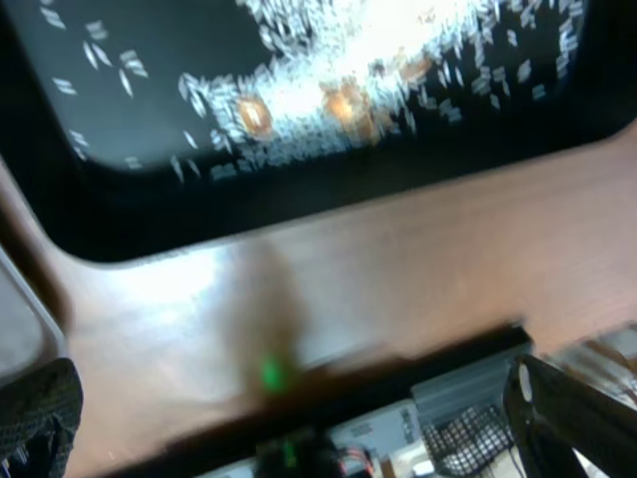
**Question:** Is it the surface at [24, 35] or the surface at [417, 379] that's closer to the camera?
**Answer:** The surface at [24, 35], it seems.

